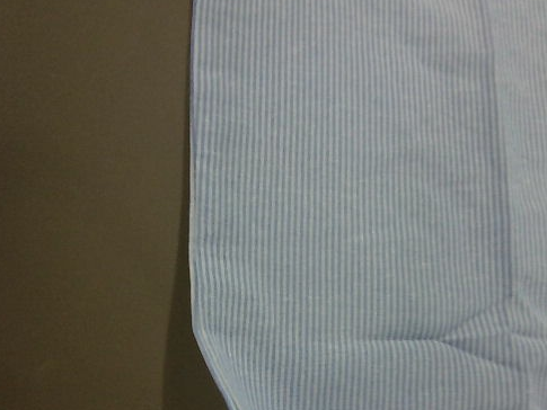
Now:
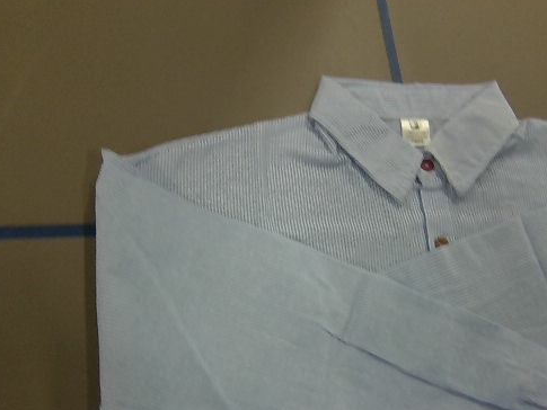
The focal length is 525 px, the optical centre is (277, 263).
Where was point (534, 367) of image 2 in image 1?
out of view
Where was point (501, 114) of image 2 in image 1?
out of view
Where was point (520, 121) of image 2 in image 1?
out of view
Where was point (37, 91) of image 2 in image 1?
out of view
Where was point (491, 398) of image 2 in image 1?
out of view
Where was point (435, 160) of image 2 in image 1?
out of view
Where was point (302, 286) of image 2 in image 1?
out of view
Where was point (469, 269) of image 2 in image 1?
out of view
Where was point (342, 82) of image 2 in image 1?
out of view
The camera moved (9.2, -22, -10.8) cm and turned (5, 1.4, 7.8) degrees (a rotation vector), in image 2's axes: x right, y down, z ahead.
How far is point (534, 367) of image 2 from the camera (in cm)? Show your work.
Match in image 1: out of view, so can't triangulate
Estimated depth ≈ 41.1 cm
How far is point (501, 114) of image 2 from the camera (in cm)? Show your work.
Match in image 1: out of view, so can't triangulate
Estimated depth ≈ 48.5 cm
